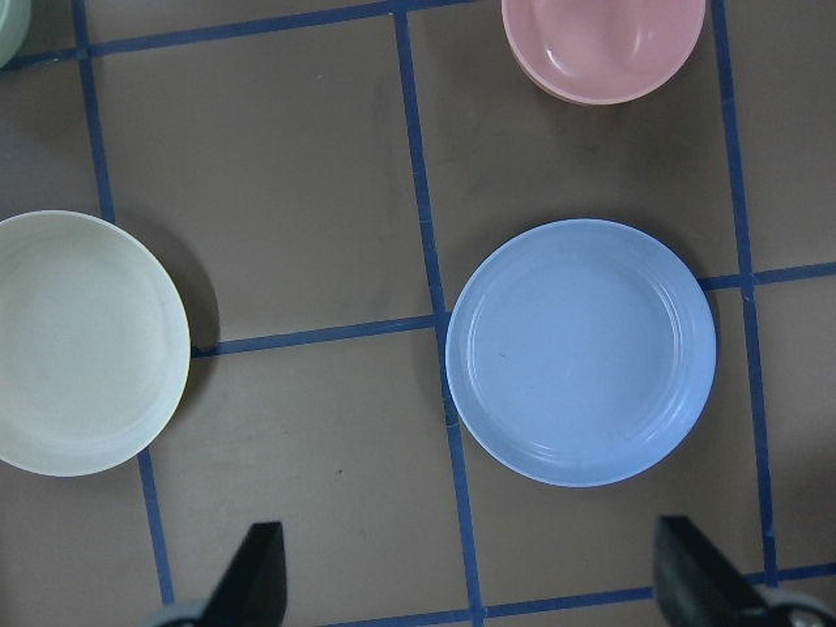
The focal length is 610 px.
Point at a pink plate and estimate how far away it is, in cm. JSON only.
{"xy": [591, 51], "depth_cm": 45.2}
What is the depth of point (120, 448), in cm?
46.7
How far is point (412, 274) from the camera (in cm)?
47.5
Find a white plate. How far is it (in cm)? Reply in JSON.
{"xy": [581, 342], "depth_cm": 47.0}
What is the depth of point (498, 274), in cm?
45.7
